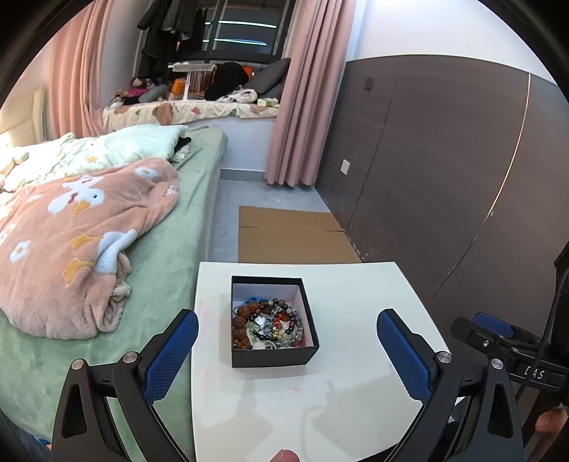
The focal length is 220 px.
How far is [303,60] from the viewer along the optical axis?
1077mm

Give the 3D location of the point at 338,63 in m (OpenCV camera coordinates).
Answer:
(0.372, -1.327, 1.129)

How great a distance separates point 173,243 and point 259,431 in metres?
0.374

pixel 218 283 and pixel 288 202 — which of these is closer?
pixel 218 283

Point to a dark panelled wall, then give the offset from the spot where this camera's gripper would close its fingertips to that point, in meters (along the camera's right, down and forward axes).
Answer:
[445,160], offset (0.606, -0.366, 0.496)

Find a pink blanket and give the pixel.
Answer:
[71, 242]

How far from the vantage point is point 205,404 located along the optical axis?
7.82 inches

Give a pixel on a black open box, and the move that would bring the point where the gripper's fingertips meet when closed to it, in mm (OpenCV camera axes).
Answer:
[272, 355], offset (-16, 93, 104)

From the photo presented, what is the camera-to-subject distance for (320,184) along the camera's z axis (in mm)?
1757

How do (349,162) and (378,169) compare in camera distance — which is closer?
(378,169)

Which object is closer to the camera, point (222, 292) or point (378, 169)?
point (222, 292)

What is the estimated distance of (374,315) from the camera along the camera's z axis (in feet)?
1.186

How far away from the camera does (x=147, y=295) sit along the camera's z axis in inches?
11.86

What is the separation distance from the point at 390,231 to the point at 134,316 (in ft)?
3.383

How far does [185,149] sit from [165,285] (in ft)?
2.339

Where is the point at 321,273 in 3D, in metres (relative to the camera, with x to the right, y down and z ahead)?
(0.069, 0.051, 0.423)

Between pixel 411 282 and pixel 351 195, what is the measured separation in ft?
2.282

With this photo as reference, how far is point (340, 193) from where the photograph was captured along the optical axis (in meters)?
1.448

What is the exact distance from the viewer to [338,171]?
1.479m

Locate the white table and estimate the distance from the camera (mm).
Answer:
(356, 409), 223 mm

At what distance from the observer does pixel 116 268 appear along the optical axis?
0.285m
